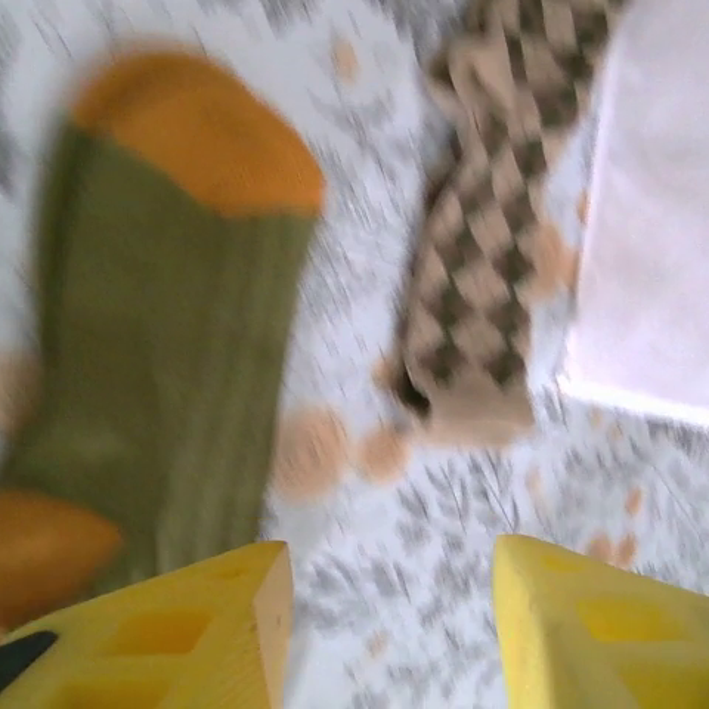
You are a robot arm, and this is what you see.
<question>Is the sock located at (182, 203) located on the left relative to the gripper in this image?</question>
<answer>yep</answer>
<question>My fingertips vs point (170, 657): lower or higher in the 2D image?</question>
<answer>In the 2D image, the fingertips appear higher than point (170, 657).</answer>
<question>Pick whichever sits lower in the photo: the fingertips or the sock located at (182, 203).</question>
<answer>The fingertips are lower in the photo.</answer>
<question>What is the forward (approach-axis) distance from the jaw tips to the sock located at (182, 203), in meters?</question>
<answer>About 0.125 meters along the axis.</answer>
